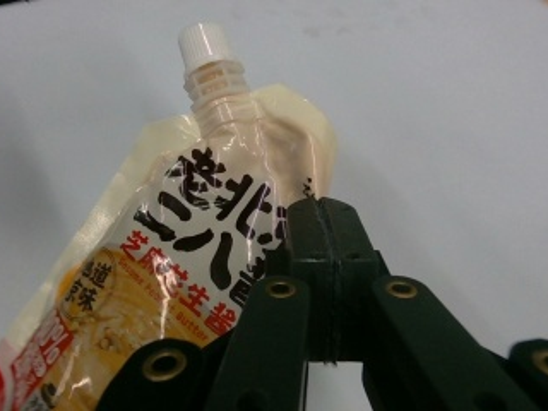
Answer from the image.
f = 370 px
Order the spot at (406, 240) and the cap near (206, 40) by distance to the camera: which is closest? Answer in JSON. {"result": "cap near (206, 40)"}
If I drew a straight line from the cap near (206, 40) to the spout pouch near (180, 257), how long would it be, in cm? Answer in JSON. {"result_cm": 6}
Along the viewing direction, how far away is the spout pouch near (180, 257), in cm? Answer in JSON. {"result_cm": 10}
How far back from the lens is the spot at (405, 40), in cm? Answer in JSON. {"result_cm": 26}
